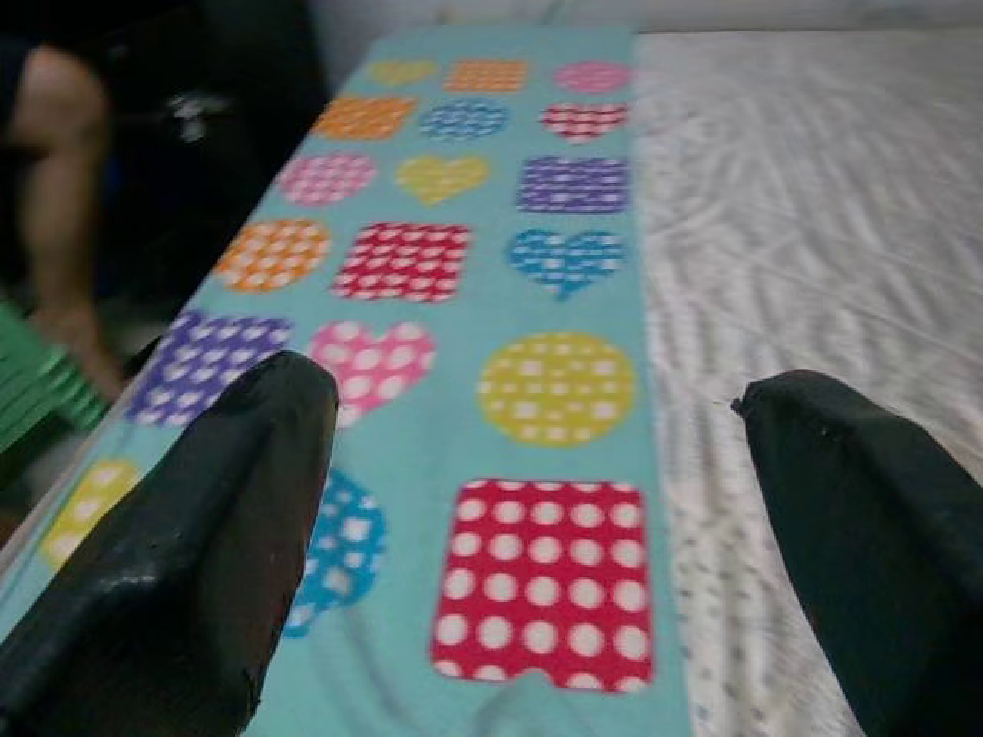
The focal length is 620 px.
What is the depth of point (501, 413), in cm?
53.1
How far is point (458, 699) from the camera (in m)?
0.367
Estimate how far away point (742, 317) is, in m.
0.600
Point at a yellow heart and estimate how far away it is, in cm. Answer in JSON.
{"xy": [432, 177], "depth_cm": 82.8}
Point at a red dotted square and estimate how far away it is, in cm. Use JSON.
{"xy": [544, 584], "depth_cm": 41.8}
